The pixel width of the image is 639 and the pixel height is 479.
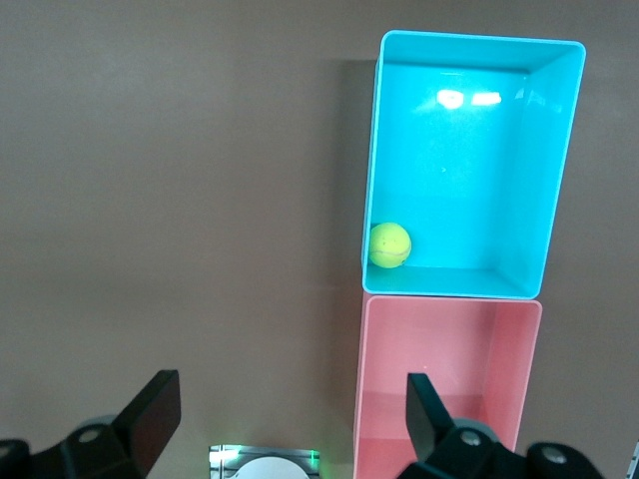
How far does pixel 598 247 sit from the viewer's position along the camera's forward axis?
1.996 feet

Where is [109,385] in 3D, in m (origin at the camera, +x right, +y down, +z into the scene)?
(-0.360, 0.245, 0.648)

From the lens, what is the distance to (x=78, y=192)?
576 mm

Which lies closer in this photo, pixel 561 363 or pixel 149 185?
pixel 149 185

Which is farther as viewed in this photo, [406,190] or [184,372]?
[184,372]

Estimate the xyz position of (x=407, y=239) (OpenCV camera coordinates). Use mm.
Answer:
(123, -3, 552)

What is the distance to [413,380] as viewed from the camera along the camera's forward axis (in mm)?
140

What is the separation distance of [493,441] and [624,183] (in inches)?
25.77

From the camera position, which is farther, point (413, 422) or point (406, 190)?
point (406, 190)

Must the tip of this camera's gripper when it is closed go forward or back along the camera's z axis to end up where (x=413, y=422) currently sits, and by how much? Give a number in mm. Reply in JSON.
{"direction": "back", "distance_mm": 28}

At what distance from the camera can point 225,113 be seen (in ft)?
1.820

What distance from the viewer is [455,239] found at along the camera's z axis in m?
0.601

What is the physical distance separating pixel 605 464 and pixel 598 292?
1.109 ft

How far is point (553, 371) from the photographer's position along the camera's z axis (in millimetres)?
656

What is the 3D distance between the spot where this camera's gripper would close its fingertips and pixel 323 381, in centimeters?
52.1

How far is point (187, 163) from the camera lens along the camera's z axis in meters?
0.569

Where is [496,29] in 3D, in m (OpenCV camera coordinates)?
(0.245, -0.297, 0.536)

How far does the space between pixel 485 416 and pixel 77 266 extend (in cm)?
71.1

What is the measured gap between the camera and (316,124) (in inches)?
22.07

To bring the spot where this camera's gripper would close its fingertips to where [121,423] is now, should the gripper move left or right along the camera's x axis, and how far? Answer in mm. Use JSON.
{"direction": "left", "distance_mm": 49}

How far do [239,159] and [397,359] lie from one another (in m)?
0.412

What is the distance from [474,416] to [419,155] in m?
0.463

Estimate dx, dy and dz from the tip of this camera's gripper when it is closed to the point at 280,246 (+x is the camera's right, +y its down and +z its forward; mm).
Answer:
(-54, -51, 436)

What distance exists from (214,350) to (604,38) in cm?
74.9

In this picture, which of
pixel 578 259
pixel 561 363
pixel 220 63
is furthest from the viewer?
pixel 561 363

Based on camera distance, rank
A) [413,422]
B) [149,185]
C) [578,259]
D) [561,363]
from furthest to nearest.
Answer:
[561,363] > [578,259] > [149,185] > [413,422]

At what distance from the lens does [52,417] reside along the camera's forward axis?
660 millimetres
